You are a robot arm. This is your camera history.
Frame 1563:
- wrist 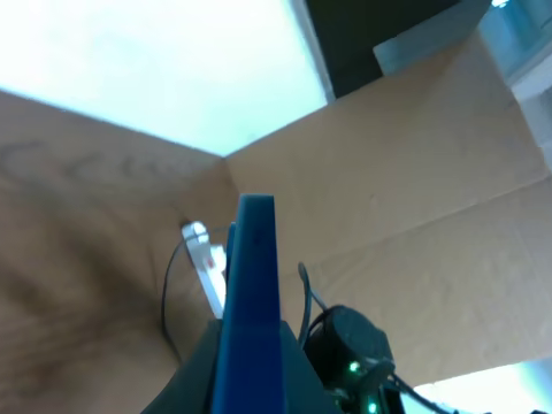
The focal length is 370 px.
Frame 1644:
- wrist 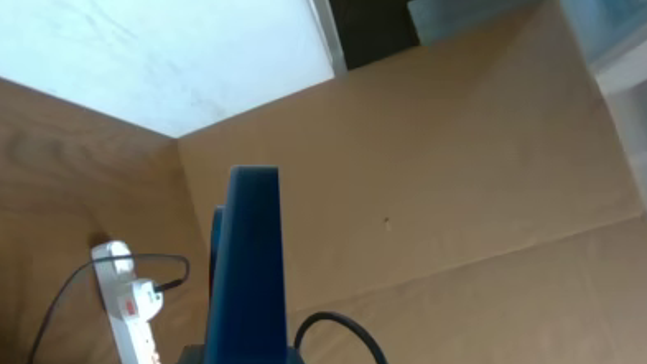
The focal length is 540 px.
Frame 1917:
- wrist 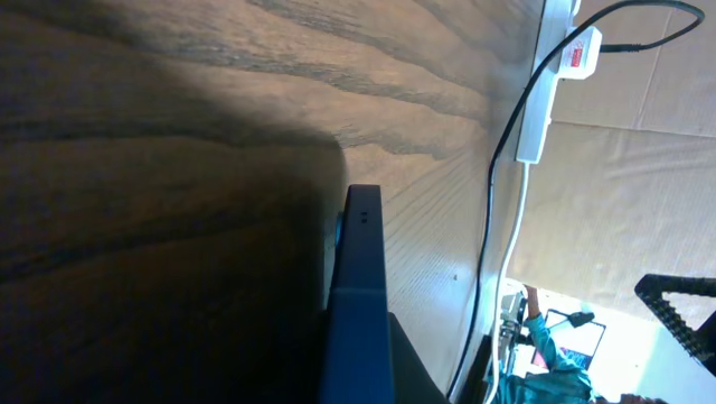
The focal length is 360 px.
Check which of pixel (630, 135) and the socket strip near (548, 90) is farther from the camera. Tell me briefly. I think pixel (630, 135).
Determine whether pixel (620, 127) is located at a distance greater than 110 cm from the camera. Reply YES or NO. NO
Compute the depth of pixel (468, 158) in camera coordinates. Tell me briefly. Estimated at 21.7 cm.
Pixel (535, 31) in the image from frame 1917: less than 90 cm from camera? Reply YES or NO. YES
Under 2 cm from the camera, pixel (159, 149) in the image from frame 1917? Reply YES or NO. NO
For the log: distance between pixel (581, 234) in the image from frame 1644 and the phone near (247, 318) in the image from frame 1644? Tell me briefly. Roughly 101.2 cm in a straight line.
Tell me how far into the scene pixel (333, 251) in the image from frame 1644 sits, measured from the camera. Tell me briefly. About 105.0 cm.
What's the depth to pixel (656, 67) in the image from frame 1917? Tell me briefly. It's roughly 67.7 cm from the lens.
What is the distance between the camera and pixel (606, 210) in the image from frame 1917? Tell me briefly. 78.8 cm or so.
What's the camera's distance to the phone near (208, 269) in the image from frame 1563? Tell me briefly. Maybe 70.7 cm.
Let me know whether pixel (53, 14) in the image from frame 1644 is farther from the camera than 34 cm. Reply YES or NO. YES
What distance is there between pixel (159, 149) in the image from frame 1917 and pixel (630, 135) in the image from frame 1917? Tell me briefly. It comes to 90.0 cm.
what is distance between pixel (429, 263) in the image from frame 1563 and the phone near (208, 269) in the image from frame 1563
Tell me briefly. About 62.8 cm, straight-line.
